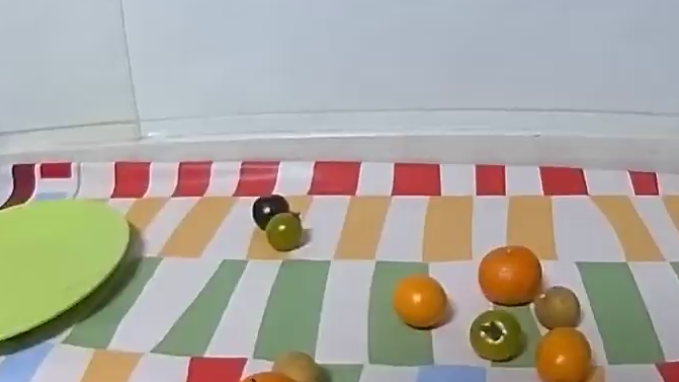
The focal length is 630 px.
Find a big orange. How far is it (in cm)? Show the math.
Location: (511, 275)
Edges: (478, 275), (541, 275)
Apparent size = 541 − 478 = 63 px
Real size ≈ 4.1 cm
Distance = focal length × real size / apparent size = 630 × 4.1 / 63 = 41.0 cm
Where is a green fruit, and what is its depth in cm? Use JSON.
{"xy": [495, 334], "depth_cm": 35.1}
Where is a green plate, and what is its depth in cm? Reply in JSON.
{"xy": [11, 270], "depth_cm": 43.4}
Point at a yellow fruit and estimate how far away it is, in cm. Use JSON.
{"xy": [562, 353], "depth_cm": 32.7}
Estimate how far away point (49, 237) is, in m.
0.477
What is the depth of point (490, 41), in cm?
54.3
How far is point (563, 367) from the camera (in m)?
0.326
